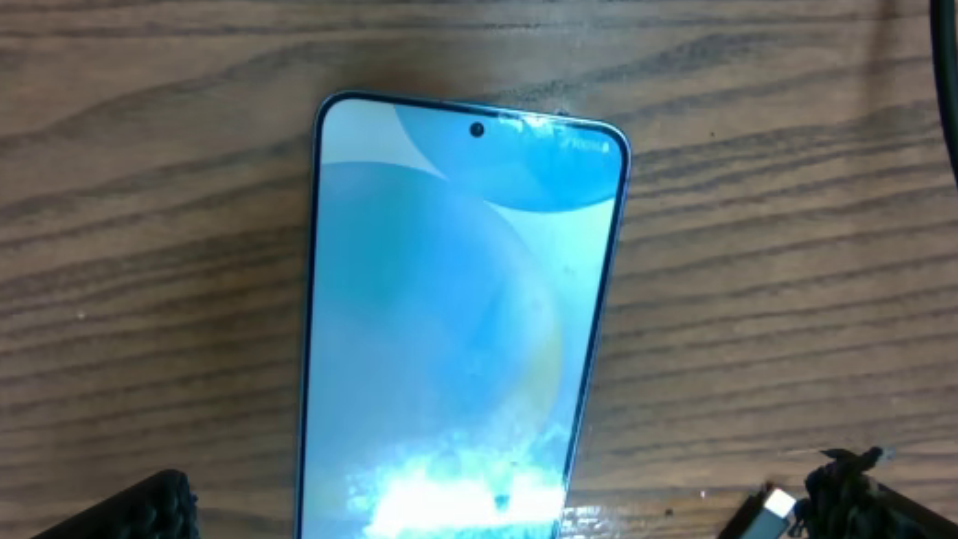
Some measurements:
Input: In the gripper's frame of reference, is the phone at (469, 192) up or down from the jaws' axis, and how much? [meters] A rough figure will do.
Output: 0.03 meters up
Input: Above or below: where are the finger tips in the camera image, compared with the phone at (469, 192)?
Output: below
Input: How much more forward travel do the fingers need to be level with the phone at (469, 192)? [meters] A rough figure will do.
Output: 0.07 meters
